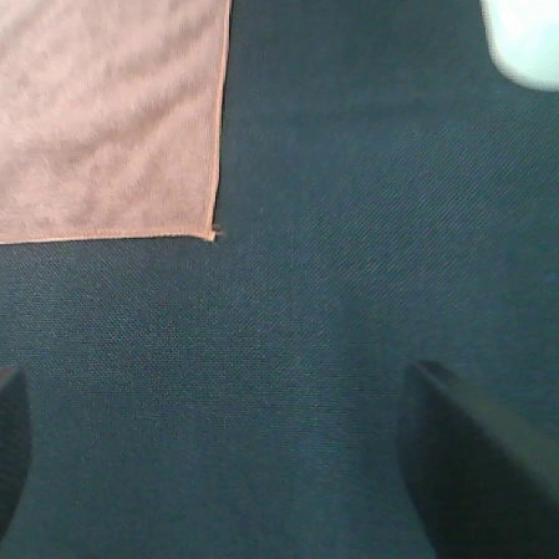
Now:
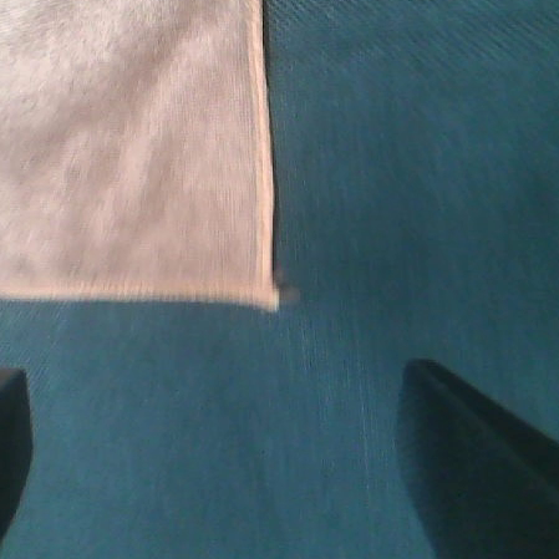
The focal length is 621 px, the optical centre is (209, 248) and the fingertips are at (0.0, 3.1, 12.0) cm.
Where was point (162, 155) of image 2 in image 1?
[155, 161]
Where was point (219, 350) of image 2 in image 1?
[172, 275]
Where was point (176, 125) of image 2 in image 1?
[166, 145]
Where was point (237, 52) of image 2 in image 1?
[207, 112]
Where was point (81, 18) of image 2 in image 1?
[119, 91]
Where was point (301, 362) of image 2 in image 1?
[224, 276]
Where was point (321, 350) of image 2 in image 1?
[238, 269]
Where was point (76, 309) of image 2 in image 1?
[78, 255]
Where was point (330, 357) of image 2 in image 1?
[243, 272]
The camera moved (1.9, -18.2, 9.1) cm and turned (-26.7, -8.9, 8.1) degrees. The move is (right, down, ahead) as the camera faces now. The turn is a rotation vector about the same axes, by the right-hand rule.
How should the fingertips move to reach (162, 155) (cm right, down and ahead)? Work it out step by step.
Match in image 1: (155, 161)
Lens distortion: small
Corrected for the turn = (155, 161) rotated by (26.7, 8.9, -8.1) degrees = (215, -176)
Disparity in y = -176 − 155 = -331 px
Pixels from centre = -176 − 248 = -424 px
Depth = (focal length × move down − pixels from centre × move ahead) ÷ disparity = (621 × (-18.2) − (-424) × 9.1) ÷ (-331) = (-11302.2 − (-3858.4)) ÷ (-331) = -7443.8 ÷ (-331) = 22.5 cm
Right of the camera = (x − centre x) × depth ÷ focal length = (162 − 209) × 22.5 ÷ 621 = -1.7 cm
Down from the camera = (y − centre y) × depth ÷ focal length = (155 − 248) × 22.5 ÷ 621 = -3.4 cm
From the fingertips = (right, down, depth) − fingertips = (-1.7, -3.4, 22.5) − (0.0, 3.1, 12.0) = (-1.7, -6.5, 10.5) cm
If I closed now, would that point be between the fingertips? no
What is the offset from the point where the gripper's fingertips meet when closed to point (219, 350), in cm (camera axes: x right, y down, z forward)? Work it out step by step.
Match in image 1: (172, 275)
Lens distortion: small
Corrected for the turn = (172, 275) rotated by (26.7, 8.9, -8.1) degrees = (254, -33)
Disparity in y = -33 − 350 = -383 px
Pixels from centre = -33 − 248 = -281 px
Depth = (focal length × move down − pixels from centre × move ahead) ÷ disparity = (621 × (-18.2) − (-281) × 9.1) ÷ (-383) = (-11302.2 − (-2557.1)) ÷ (-383) = -8745.1 ÷ (-383) = 22.8 cm
Right of the camera = (x − centre x) × depth ÷ focal length = (219 − 209) × 22.8 ÷ 621 = 0.4 cm
Down from the camera = (y − centre y) × depth ÷ focal length = (350 − 248) × 22.8 ÷ 621 = 3.7 cm
From the fingertips = (right, down, depth) − fingertips = (0.4, 3.7, 22.8) − (0.0, 3.1, 12.0) = (0.4, 0.6, 10.8) cm
If I closed now, would that point be between the fingertips? no
